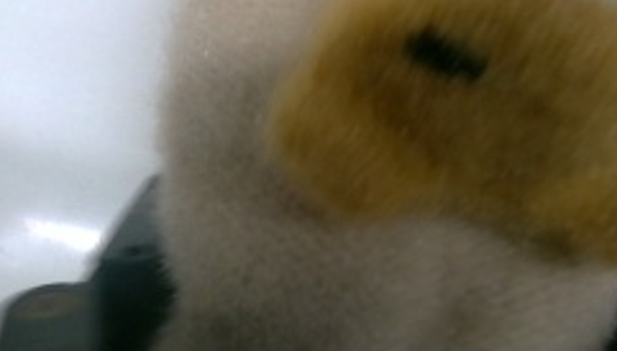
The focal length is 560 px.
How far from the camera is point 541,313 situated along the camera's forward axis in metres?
0.070

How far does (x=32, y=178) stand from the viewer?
0.383 ft

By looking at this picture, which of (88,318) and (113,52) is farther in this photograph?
(113,52)

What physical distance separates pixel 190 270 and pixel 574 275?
2.01 inches

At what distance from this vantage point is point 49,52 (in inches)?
4.48

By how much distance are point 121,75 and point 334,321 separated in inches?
2.88

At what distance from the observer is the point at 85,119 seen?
117 millimetres

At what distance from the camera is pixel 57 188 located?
0.118 m

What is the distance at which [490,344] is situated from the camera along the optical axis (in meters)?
0.070

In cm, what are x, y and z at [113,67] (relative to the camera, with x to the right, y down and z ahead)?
(-4.0, -2.2, 11.6)

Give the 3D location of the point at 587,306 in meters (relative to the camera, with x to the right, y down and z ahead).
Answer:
(0.037, 0.017, 0.071)

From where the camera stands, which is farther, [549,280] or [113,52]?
[113,52]

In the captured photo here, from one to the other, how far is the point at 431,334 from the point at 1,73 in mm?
97

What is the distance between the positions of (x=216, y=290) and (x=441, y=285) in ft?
0.098

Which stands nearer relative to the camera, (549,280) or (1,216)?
(549,280)

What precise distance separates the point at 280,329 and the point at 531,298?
0.033 metres

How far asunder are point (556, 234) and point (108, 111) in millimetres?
90

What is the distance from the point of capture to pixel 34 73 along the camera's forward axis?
0.114m

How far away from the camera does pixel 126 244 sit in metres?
0.081

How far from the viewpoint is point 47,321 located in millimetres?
68

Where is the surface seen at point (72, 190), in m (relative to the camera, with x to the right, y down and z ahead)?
(-0.050, 0.003, 0.118)
